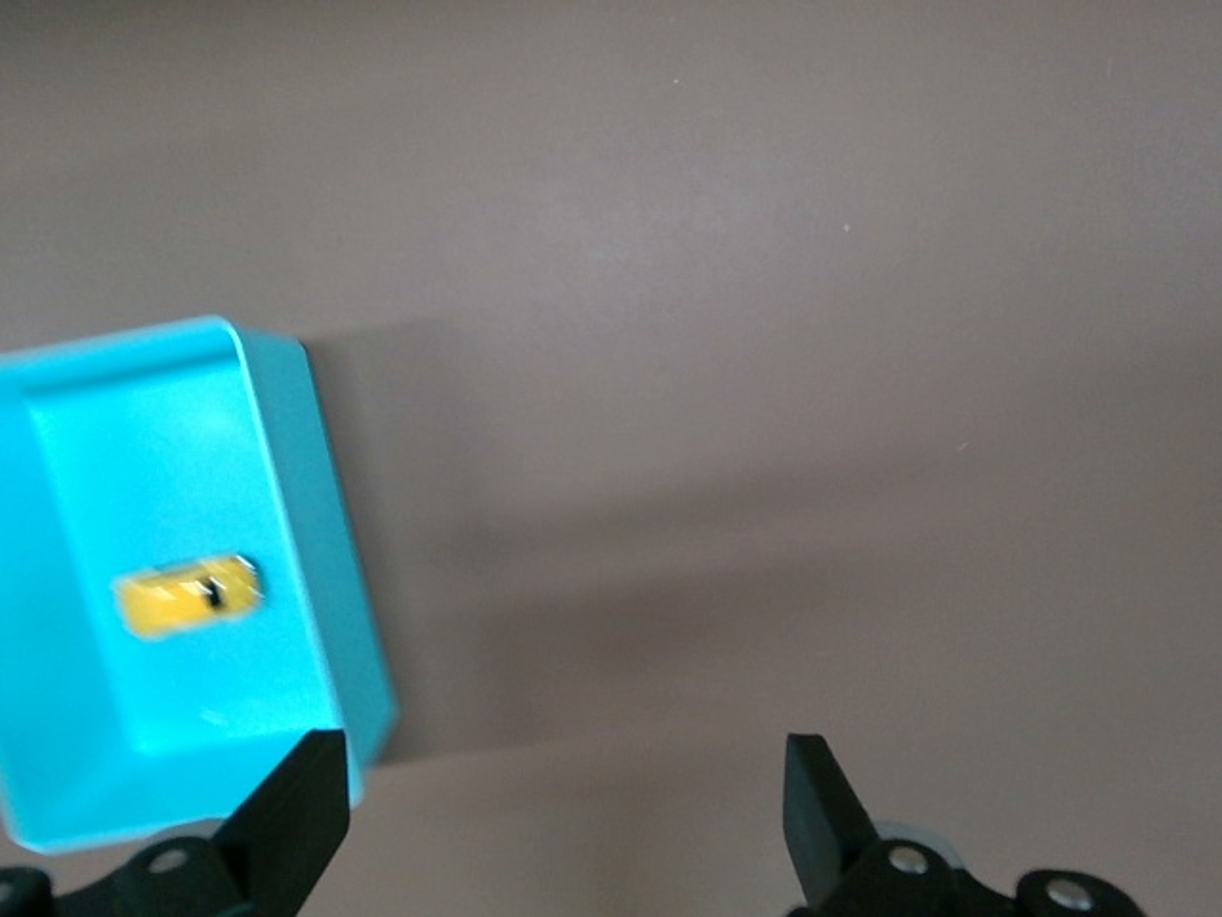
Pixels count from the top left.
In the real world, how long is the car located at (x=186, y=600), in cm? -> 10.0 centimeters.
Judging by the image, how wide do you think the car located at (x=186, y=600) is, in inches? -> 1.9 inches.
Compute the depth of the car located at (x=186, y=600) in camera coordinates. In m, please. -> 0.542 meters.
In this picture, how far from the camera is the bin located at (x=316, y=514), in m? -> 0.500 meters.
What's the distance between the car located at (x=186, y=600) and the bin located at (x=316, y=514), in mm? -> 139 millimeters.
